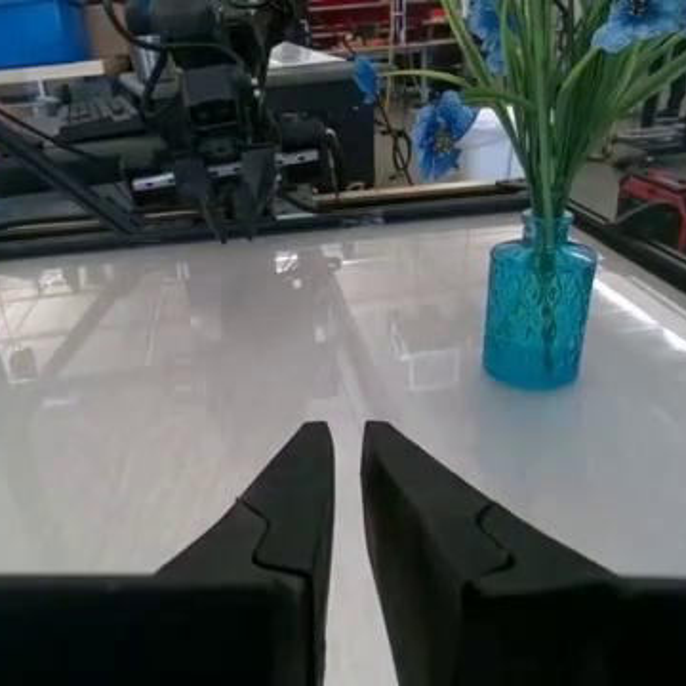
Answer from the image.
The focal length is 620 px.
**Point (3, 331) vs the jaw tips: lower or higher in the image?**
Point (3, 331) is higher in the image.

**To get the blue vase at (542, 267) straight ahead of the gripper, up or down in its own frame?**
In the gripper's own frame, pointing straight at the blue vase at (542, 267) requires the gripper to move down.

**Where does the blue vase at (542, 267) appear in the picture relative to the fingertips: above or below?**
In the picture, the blue vase at (542, 267) is above the fingertips.

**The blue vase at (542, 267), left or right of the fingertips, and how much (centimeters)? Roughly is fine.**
14 centimeters to the right to line up with the blue vase at (542, 267).

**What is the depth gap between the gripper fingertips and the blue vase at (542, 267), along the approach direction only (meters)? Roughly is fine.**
Approx. 0.27 meters.

